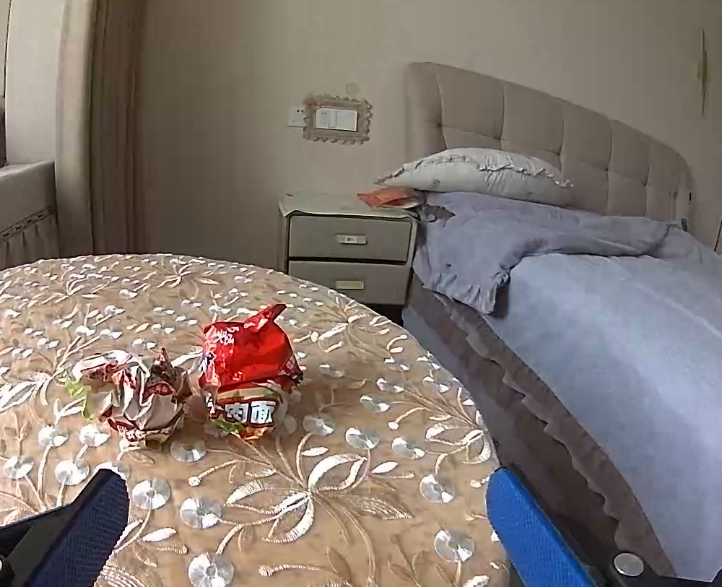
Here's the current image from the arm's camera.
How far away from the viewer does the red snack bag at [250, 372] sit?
The camera is 11.8 inches from the red snack bag at [250, 372].
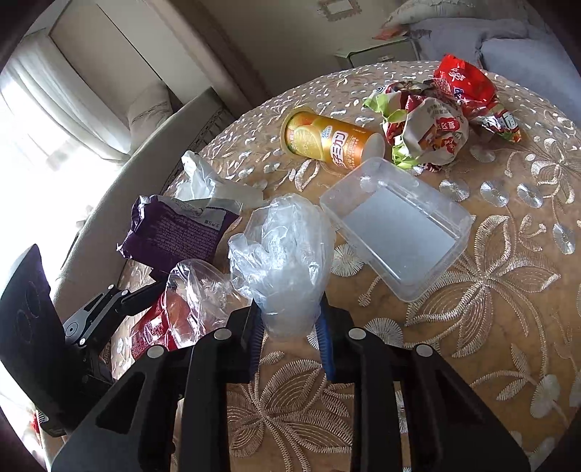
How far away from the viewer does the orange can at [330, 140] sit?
The camera is 6.5 inches from the orange can at [330, 140].
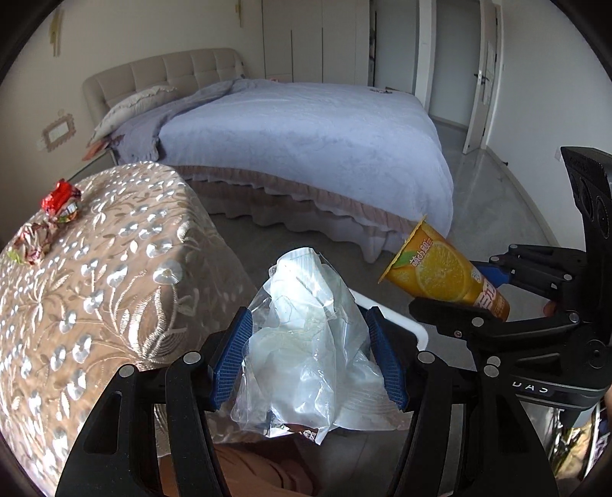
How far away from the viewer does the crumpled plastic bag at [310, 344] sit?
The camera is 3.4 inches from the crumpled plastic bag at [310, 344].
